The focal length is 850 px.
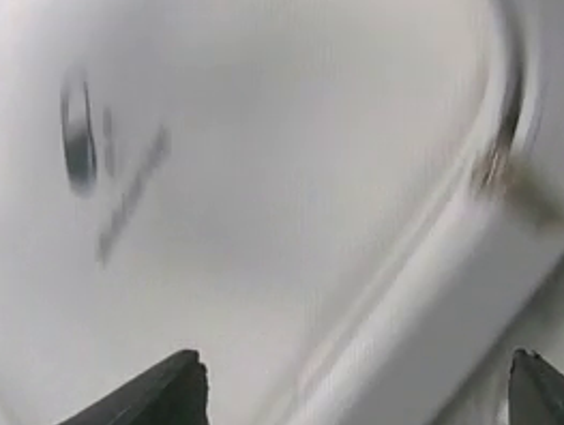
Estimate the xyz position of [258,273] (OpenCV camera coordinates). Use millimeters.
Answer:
(-7, 19, 255)

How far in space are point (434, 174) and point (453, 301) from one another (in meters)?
0.04

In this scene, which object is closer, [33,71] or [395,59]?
[395,59]

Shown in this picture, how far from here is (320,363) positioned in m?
0.24

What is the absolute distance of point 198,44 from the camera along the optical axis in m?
0.27

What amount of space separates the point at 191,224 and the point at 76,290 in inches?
2.46

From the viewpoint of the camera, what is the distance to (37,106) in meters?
0.32

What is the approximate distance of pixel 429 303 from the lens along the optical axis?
22.1cm

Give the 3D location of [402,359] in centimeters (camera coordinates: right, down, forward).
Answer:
(3.4, 4.2, 23.7)

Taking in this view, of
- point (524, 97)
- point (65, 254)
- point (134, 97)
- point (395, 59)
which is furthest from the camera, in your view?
point (65, 254)

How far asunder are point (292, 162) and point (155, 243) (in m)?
0.06

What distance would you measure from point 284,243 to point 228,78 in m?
0.05

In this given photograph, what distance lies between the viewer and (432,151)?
0.22 m

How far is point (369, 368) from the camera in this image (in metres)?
0.23

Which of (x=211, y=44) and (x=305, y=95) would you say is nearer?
(x=305, y=95)

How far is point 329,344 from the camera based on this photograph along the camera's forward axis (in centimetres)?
24.0

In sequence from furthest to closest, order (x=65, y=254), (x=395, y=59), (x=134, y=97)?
1. (x=65, y=254)
2. (x=134, y=97)
3. (x=395, y=59)

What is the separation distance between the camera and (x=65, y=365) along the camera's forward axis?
0.32m

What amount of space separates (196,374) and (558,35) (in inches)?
5.09

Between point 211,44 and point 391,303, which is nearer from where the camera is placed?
point 391,303

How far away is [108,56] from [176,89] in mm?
34

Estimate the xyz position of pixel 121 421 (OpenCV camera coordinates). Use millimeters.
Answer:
(-20, 26, 108)

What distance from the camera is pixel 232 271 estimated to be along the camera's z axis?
262mm
